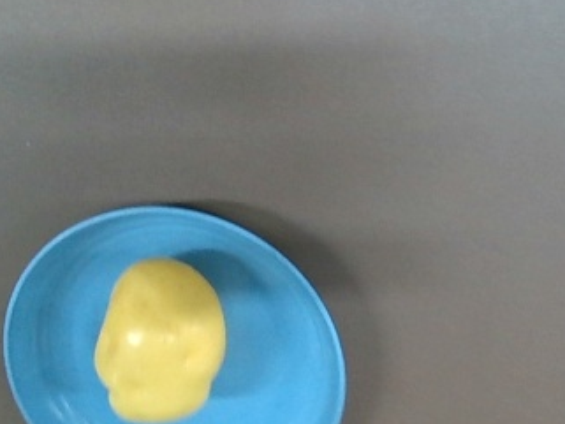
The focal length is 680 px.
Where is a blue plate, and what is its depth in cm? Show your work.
Location: (268, 421)
Opposite edges: (6, 360), (342, 360)
Size in the image = 342 - 6 = 336 px
True size ≈ 19.9 cm
Distance from the camera = focal length × true size / size in the image = 680 × 19.9 / 336 = 40.3 cm
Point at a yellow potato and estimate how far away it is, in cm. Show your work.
Location: (162, 338)
Opposite edges: (138, 421), (186, 265)
Size in the image = √((186 - 138)² + (421 - 265)²) = 163 px
True size ≈ 9.0 cm
Distance from the camera = focal length × true size / size in the image = 680 × 9.0 / 163 = 37.5 cm
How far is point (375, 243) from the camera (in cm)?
37.8
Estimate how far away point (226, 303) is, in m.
0.392
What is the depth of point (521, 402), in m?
0.402
